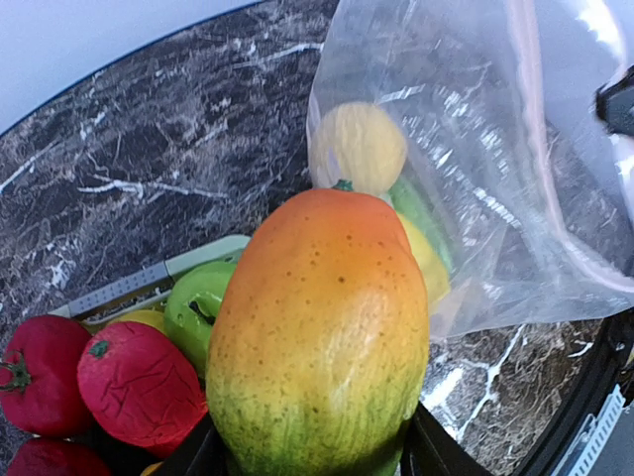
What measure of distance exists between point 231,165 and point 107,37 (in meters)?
0.29

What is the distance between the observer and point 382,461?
7.0 cm

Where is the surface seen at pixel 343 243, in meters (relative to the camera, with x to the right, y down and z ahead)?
(0.007, 0.001, 0.069)

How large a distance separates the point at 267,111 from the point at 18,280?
33.5cm

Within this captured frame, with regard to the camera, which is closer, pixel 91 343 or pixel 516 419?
pixel 91 343

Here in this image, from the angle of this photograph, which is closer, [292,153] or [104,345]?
[104,345]

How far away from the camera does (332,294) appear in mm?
64

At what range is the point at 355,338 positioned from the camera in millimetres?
63

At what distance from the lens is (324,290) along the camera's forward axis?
0.06m

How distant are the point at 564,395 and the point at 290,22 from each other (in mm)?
629

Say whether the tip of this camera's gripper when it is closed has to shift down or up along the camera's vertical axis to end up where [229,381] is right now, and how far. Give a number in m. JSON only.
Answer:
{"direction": "up", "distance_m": 0.025}

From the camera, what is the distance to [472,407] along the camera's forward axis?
0.928 feet

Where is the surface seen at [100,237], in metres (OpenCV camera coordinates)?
(-0.205, -0.002, 0.292)

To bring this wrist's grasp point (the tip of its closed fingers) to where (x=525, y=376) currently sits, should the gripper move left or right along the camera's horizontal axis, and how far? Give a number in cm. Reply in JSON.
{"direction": "right", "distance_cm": 23.6}

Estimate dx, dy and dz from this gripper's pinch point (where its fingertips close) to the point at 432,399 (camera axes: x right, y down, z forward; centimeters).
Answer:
(11.4, 9.6, 19.0)

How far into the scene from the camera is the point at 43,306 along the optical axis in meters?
0.26

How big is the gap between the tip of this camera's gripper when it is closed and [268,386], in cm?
4.1

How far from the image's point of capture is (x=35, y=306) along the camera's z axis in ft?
0.84

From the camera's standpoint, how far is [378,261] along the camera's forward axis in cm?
6.9

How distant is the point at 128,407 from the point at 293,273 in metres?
0.13

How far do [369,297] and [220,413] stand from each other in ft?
0.14

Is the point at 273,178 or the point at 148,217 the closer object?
the point at 148,217

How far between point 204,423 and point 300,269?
0.167 feet

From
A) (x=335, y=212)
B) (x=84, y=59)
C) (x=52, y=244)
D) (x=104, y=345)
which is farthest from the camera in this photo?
(x=84, y=59)

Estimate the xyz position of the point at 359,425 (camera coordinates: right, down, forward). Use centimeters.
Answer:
(1.1, 3.9, 6.3)

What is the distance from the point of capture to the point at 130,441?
137mm

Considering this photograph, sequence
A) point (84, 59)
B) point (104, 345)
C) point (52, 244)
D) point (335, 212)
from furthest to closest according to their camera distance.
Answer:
1. point (84, 59)
2. point (52, 244)
3. point (104, 345)
4. point (335, 212)
